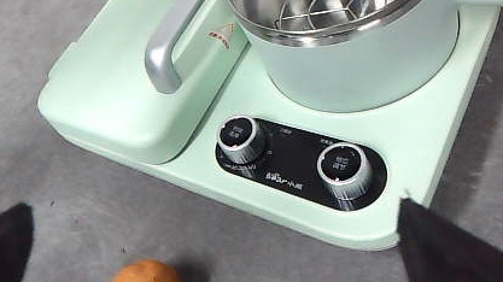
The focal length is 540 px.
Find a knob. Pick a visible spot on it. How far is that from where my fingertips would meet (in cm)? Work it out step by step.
Where the fingertips would meet: pixel (219, 219), depth ≈ 12.3 cm
Knob: pixel (343, 163), depth ≈ 36.1 cm
Forward = object depth - fingertip depth = 36.1 - 12.3 = 23.8 cm
Right of the fingertips ≈ 8.4 cm
Down from the fingertips ≈ 2.0 cm
Straight-line distance = √(forward² + right² + down²) = √(23.8² + 8.4² + 2.0²) = 25.3 cm
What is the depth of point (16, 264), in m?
0.114
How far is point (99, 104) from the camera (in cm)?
47.0
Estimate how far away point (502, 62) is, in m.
0.439
